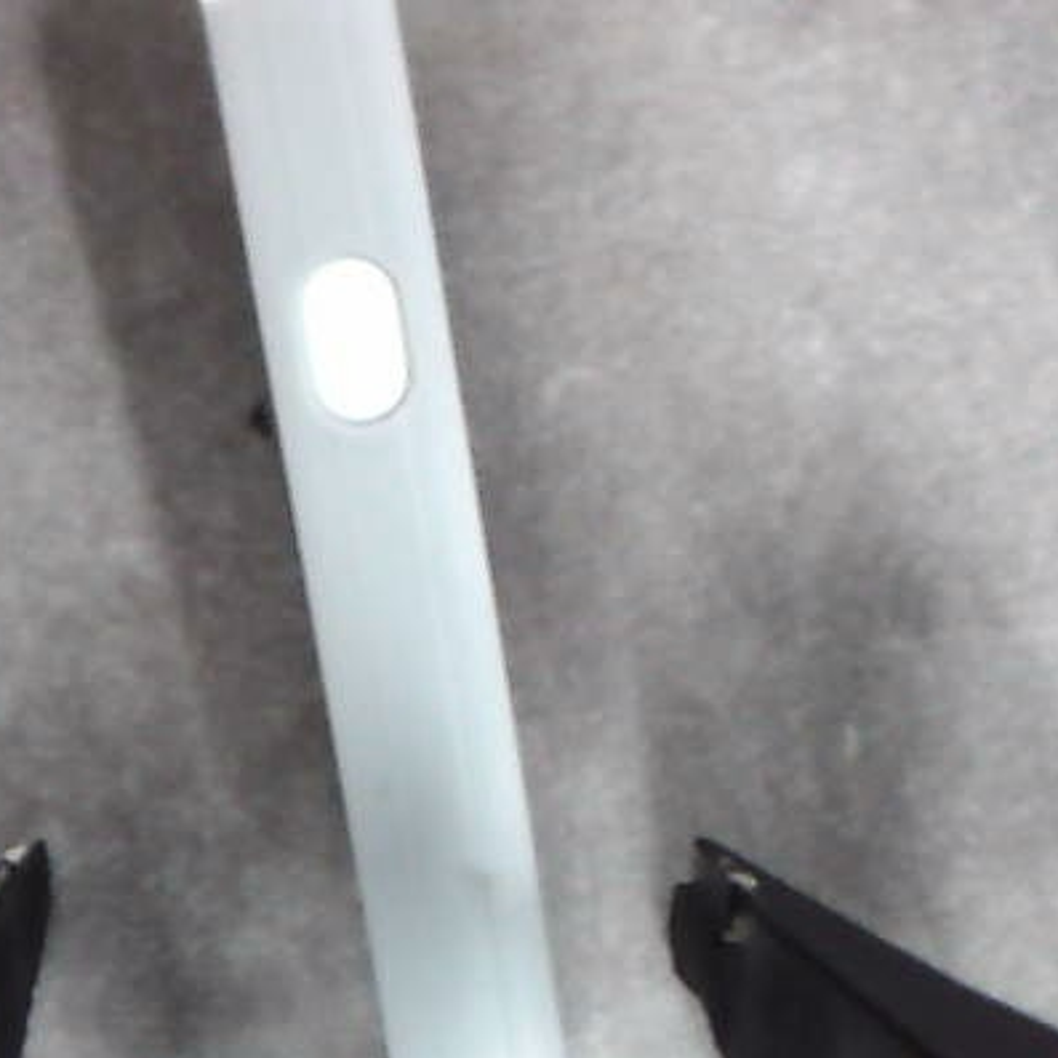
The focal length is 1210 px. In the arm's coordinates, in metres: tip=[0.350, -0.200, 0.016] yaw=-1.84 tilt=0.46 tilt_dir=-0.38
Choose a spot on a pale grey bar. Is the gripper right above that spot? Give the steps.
Pale grey bar: at (417, 747)
Spot straight below the gripper: (366, 886)
Error right in the picture ≈ 0.005 m
Error up in the picture ≈ 0.015 m
Picture right, in the arm's axes = (cos(yaw), sin(yaw)) = (cos(-1.84), sin(-1.84)) = (-0.266, -0.964)
Picture up, in the arm's axes = (-sin(yaw), cos(yaw)) = (0.964, -0.266)
Move = error right × picture right + error up × picture up = 0.005 × (-0.266, -0.964) + 0.015 × (0.964, -0.266) = (0.013, -0.009) m
New position = tip + move = (0.350, -0.200) + (0.013, -0.009) = (0.363, -0.209) m
Distance to move = √(0.013² + (-0.009)²) = 0.016 m
Lined up (within 0.02 m)? 0.016 < 0.02, so yes
